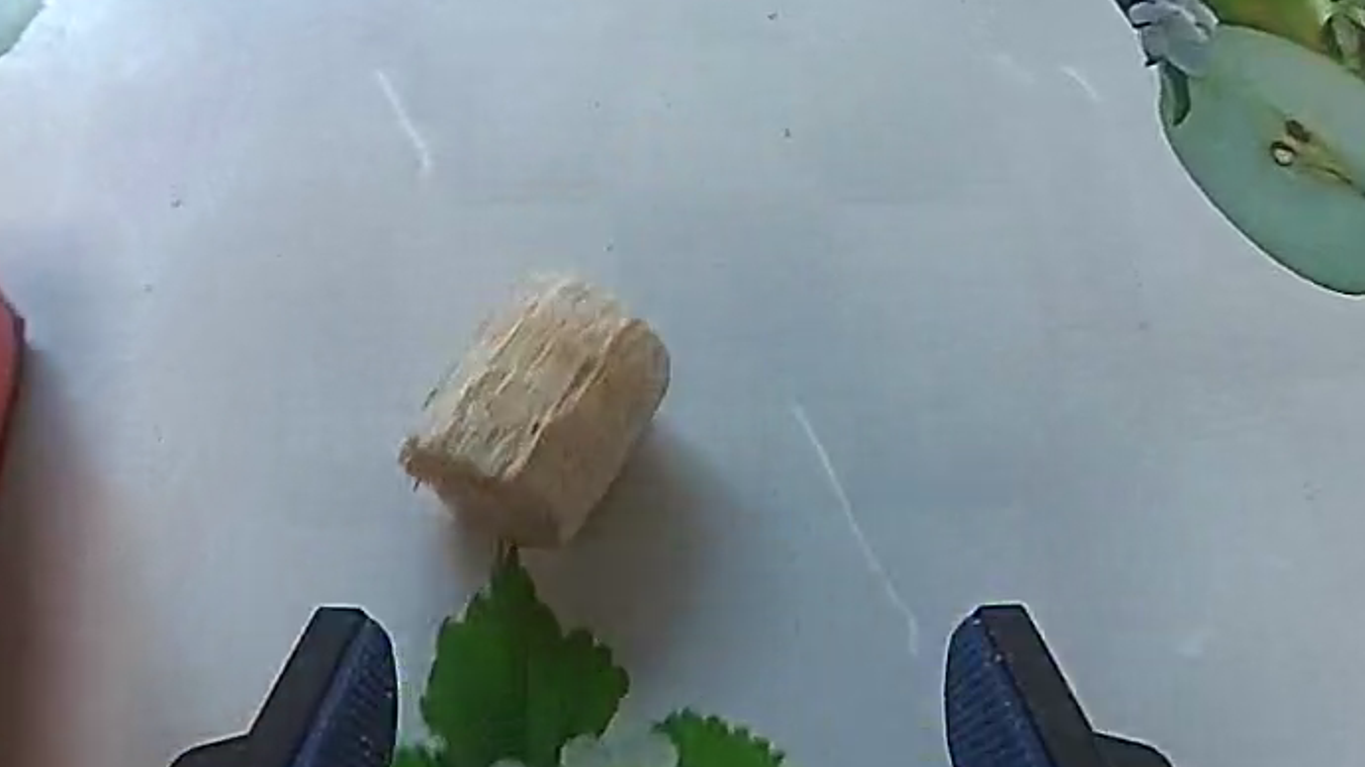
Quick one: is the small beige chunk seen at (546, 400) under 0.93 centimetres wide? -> no
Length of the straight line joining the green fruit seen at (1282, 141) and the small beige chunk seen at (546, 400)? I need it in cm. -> 14.5
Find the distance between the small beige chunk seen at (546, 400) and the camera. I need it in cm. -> 13.4
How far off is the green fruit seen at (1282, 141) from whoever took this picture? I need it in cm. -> 19.7
